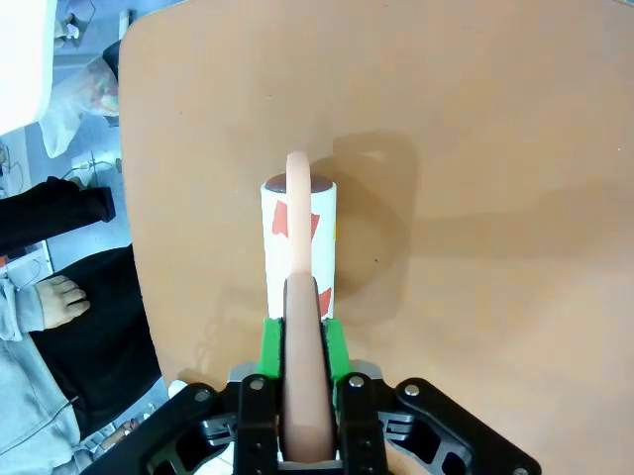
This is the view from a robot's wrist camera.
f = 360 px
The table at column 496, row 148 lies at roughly eighteen centimetres from the camera.
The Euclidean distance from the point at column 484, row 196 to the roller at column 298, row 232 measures eleven centimetres.
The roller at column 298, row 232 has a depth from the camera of sixteen centimetres.
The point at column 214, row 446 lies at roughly ten centimetres from the camera.
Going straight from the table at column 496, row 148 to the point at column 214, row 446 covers nineteen centimetres.
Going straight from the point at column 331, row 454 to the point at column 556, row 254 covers seventeen centimetres.
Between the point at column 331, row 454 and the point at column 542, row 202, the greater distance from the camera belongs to the point at column 542, row 202.
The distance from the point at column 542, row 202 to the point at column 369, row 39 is fourteen centimetres.
